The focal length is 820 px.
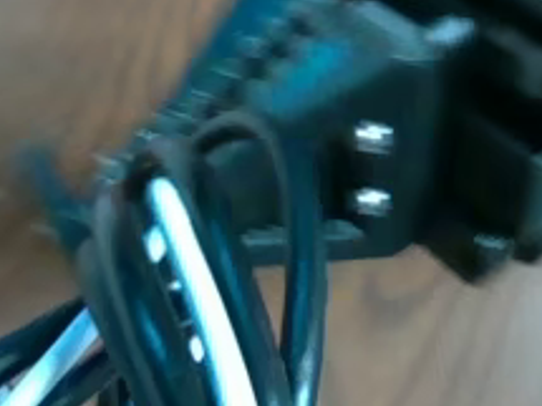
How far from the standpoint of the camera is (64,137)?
0.542m

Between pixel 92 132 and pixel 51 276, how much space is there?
12.1 cm

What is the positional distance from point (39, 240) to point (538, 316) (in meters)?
0.321

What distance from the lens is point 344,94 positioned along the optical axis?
16.0cm

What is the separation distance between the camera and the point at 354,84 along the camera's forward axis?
159 mm

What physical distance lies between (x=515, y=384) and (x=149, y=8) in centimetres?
39.5

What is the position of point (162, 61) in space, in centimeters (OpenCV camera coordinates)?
(-8.2, -10.6, 61.7)

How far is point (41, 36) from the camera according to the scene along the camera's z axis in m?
0.603

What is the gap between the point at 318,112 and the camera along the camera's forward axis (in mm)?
162

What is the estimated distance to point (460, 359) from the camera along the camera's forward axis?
0.501 metres

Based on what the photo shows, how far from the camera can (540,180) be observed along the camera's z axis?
167 millimetres

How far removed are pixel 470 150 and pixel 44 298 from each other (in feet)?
1.107

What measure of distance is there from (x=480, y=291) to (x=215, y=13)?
1.024 ft

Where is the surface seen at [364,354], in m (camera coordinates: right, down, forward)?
(0.055, 0.089, 0.485)

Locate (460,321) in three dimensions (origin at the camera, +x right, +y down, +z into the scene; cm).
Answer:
(12.0, 7.5, 51.9)

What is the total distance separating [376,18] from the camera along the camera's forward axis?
165 mm

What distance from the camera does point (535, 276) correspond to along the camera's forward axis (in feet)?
1.844

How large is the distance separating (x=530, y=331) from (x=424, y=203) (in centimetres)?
37.9
